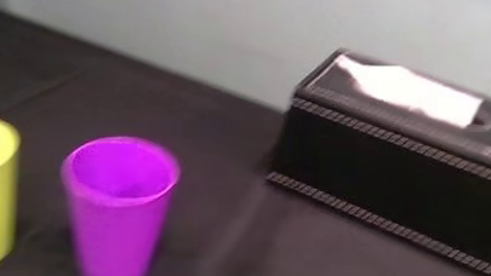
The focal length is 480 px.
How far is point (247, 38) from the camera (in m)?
0.804
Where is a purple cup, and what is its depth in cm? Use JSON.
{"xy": [120, 179], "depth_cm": 31.6}
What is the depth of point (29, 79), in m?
0.522
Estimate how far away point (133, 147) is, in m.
0.302
